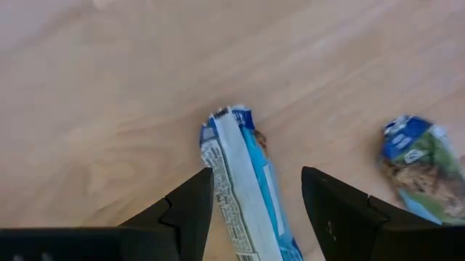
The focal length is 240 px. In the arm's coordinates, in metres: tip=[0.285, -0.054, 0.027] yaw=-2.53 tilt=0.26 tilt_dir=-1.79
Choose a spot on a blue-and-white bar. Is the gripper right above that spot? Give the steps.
Blue-and-white bar: at (243, 182)
Going straight down, the gripper lands at: (243, 158)
Error right in the image ≈ 0.000 m
Error up in the image ≈ -0.015 m
Image right, in the arm's axes = (cos(yaw), sin(yaw)) = (cos(-2.53), sin(-2.53)) = (-0.819, -0.574)
Image up, in the arm's axes = (-sin(yaw), cos(yaw)) = (0.574, -0.819)
Move = error right × image right + error up × image up = 0.000 × (-0.819, -0.574) + (-0.015) × (0.574, -0.819) = (-0.009, 0.012) m
New position = tip + move = (0.285, -0.054) + (-0.009, 0.012) = (0.276, -0.042) m
Distance to move = √((-0.009)² + 0.012²) = 0.015 m
Lined up (within 0.02 m)? 0.015 < 0.02, so yes
